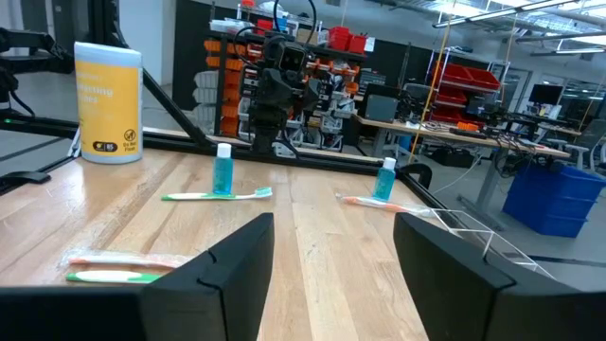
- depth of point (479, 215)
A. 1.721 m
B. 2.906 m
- B
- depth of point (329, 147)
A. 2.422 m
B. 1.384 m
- A
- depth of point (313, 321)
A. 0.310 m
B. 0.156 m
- A
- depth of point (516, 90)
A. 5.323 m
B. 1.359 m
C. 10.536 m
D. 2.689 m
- A
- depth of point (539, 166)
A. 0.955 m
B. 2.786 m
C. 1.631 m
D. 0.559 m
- B
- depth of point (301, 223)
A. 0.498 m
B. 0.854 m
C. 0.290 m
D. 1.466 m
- A
